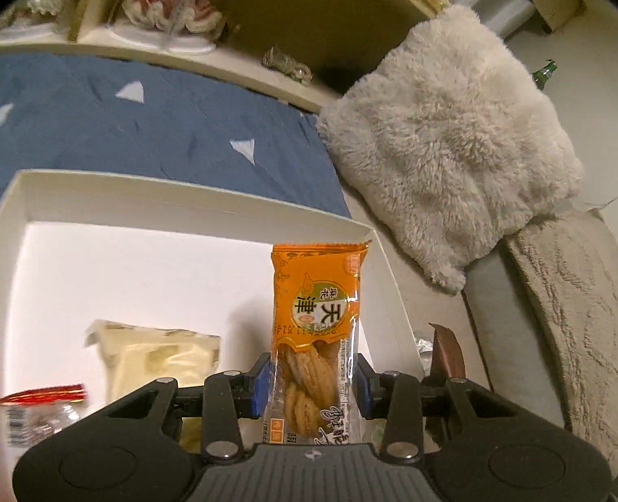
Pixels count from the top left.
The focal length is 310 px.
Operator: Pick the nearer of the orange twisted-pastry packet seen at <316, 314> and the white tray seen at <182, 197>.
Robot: the orange twisted-pastry packet
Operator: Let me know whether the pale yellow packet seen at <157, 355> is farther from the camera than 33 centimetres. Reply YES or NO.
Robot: NO
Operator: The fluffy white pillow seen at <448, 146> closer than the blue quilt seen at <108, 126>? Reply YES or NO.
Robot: NO
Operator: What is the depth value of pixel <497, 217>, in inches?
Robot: around 15.3 inches
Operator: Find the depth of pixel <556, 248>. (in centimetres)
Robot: around 38.7 centimetres
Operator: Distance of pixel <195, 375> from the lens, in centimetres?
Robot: around 15.5 centimetres
